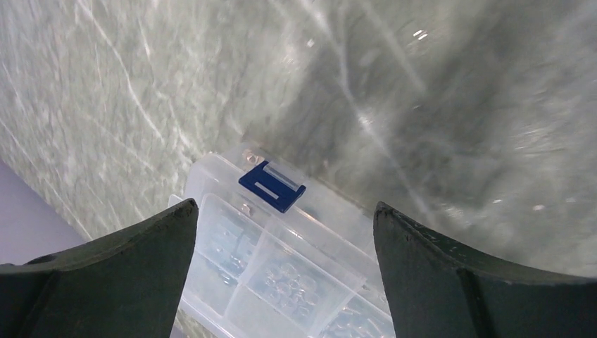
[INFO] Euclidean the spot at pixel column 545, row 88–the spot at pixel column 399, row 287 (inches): 4
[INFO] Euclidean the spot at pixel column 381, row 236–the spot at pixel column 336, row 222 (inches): 2
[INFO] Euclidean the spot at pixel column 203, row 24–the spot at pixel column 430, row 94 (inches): 5
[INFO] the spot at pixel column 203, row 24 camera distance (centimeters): 17
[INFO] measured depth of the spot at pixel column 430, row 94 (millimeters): 131
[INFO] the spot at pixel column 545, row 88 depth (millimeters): 113
